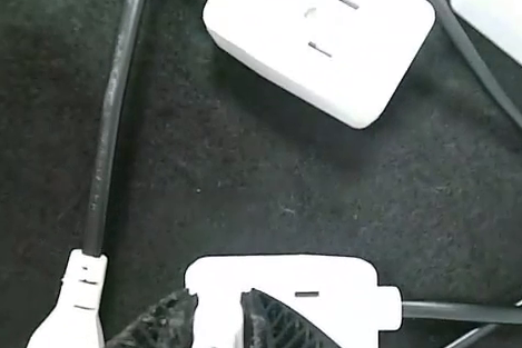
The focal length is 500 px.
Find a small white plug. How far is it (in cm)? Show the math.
Position in the image: (67, 341)
Endpoints: (51, 311), (103, 338)
Span in the image = sqrt((103 - 51)^2 + (338 - 311)^2) = 59 px
Physical span ≈ 1.6 cm
Distance from the camera = focal length * physical span / span in the image = 500 * 1.6 / 59 = 13.6 cm
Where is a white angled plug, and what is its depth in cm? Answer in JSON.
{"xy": [338, 42], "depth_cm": 11.5}
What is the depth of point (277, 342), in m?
0.111
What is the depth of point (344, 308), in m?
0.128
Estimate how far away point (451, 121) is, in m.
0.138
